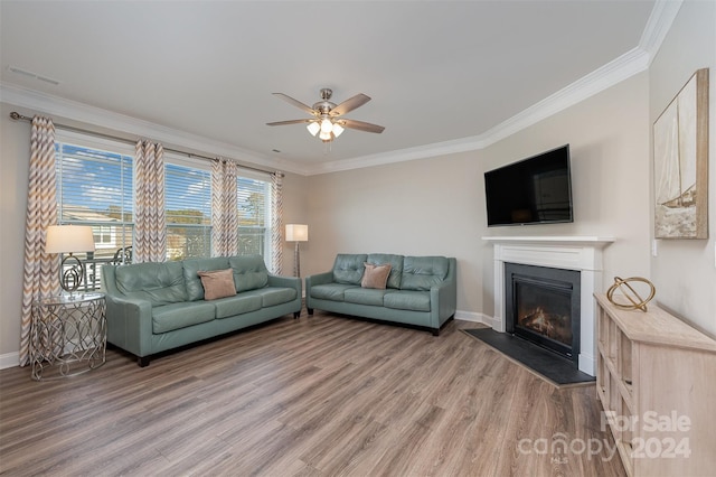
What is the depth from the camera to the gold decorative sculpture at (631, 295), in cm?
189.2
